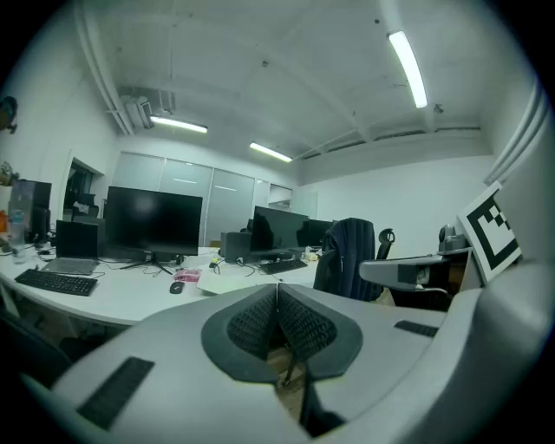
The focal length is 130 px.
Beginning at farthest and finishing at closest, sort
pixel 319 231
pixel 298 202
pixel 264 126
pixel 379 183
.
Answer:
pixel 298 202
pixel 264 126
pixel 379 183
pixel 319 231

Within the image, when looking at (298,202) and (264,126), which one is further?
(298,202)

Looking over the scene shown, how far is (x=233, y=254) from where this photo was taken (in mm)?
1010

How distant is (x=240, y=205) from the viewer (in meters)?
3.732

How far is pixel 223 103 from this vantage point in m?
2.376

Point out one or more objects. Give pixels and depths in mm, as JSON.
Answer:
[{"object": "notebook", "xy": [228, 280], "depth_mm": 668}]

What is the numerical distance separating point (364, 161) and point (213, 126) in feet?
14.609

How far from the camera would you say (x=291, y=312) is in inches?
3.51

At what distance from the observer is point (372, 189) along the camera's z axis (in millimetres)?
2927

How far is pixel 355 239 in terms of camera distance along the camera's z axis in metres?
0.604

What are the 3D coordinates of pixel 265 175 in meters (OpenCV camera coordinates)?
(-0.375, -1.438, 4.219)

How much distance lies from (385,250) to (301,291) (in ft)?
5.679

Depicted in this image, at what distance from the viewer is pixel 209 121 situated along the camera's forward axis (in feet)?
9.991

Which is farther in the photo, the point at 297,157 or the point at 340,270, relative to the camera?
the point at 297,157

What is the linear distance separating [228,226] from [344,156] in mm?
4136

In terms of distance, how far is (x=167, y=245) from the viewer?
0.663m

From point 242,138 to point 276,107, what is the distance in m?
1.539

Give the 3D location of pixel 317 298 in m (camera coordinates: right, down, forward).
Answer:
(0.027, 0.053, 0.078)
